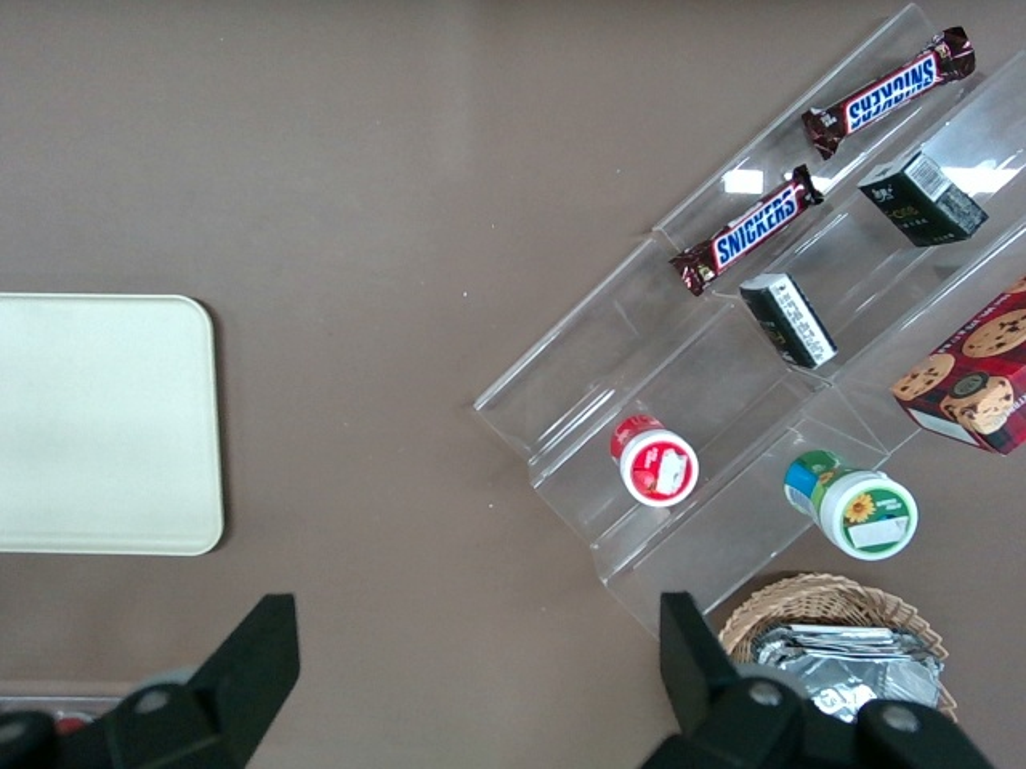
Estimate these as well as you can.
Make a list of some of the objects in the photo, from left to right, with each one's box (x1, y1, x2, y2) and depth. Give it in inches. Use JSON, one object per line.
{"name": "white cup with red lid", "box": [611, 413, 699, 508], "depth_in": 16.0}
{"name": "chocolate candy bar", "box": [670, 165, 822, 295], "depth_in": 20.0}
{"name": "wicker basket", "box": [720, 574, 957, 721], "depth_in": 24.1}
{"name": "chocolate candy bar", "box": [739, 274, 837, 368], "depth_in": 17.4}
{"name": "white tub with sunflower label", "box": [784, 450, 919, 561], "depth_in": 14.8}

